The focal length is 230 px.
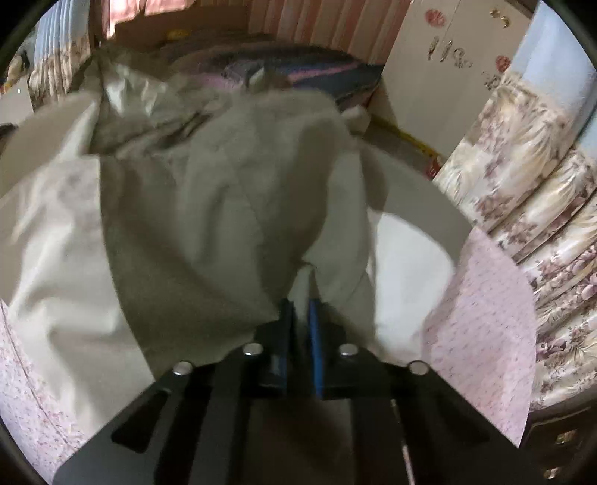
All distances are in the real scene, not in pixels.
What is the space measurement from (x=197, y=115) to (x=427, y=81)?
2.324 m

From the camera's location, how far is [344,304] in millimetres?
123

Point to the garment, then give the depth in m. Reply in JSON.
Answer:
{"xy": [224, 224], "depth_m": 0.138}

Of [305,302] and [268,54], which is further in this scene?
[268,54]

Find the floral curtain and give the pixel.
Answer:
(522, 209)

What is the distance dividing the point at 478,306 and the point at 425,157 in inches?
91.13

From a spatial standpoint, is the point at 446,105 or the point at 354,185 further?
the point at 446,105

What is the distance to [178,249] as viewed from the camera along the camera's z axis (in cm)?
13.9

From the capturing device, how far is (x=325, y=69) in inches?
50.40

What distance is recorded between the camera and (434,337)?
0.543 ft

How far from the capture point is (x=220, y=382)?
0.059m

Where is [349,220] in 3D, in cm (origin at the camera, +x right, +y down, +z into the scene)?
(3.1, -1.5, 14.0)

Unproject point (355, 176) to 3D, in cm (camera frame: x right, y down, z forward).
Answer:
(3.8, -4.8, 15.0)

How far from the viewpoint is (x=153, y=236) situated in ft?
0.454

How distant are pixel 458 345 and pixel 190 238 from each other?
24.7 centimetres

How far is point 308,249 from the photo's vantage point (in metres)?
0.143

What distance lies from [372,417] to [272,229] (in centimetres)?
11.0

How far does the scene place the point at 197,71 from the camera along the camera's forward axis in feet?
3.461

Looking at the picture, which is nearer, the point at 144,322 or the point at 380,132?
the point at 144,322
